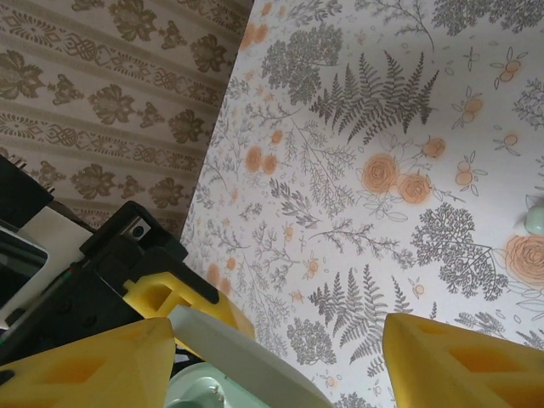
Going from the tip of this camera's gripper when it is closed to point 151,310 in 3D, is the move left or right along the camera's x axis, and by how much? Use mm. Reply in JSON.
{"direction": "left", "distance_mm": 51}

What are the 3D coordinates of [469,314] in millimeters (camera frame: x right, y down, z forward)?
(154, 87, 259)

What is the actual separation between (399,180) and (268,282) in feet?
0.722

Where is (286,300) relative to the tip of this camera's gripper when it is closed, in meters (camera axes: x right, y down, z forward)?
(0.014, 0.085, 0.319)

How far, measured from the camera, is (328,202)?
381 mm

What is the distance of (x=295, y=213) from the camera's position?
0.420m

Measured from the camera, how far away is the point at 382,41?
351 millimetres

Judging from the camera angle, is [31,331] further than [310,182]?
No

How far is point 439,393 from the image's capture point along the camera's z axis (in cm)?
6.4

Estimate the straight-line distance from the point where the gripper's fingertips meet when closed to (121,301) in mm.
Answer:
101

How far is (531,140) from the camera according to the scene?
24.2 centimetres

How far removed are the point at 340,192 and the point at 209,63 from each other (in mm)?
411

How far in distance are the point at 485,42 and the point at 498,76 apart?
3.4cm

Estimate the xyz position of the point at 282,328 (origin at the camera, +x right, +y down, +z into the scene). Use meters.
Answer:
(0.010, 0.155, 0.412)

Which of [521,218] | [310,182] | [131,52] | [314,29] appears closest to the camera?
[521,218]

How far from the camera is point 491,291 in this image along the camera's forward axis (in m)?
0.250

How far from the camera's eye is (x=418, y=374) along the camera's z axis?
2.86 inches

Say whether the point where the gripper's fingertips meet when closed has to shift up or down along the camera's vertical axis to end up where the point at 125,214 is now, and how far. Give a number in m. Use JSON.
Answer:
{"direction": "up", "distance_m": 0.030}

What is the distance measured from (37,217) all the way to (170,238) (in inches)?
2.38

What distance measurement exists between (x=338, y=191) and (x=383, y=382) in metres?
0.194

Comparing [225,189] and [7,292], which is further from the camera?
[225,189]

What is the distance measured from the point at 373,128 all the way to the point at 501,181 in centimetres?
13.2

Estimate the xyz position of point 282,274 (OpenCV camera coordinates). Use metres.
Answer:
(0.010, 0.090, 0.424)

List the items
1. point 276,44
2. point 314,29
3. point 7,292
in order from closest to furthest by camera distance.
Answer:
point 7,292 < point 314,29 < point 276,44

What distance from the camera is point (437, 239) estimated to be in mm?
285

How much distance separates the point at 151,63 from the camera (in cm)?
57.1

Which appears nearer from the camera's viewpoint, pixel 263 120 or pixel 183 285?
pixel 183 285
